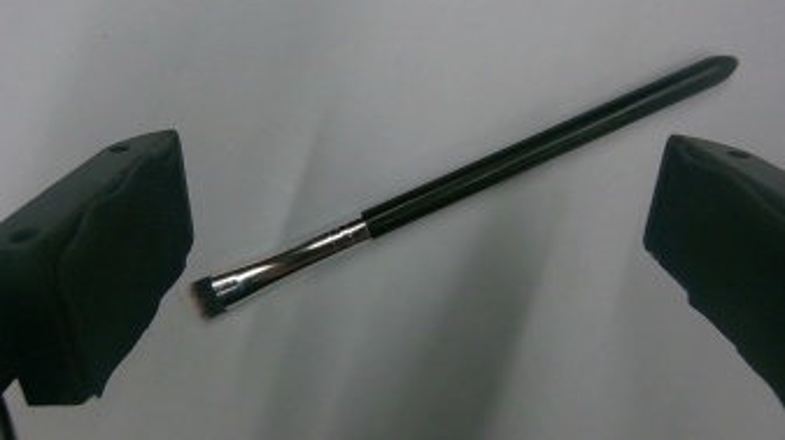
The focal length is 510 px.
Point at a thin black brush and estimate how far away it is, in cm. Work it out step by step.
Pixel: (471, 175)
Opposite edges: (198, 302), (731, 56)
Span in the image = √((731 - 198)² + (302 - 56)²) = 587 px
True span ≈ 15.0 cm
Distance = focal length · true span / span in the image = 510 · 15.0 / 587 = 13.0 cm
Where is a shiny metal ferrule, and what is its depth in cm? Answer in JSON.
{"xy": [296, 259], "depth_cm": 12.9}
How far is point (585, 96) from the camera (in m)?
0.131
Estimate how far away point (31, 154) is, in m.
0.130
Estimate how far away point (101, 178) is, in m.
0.075
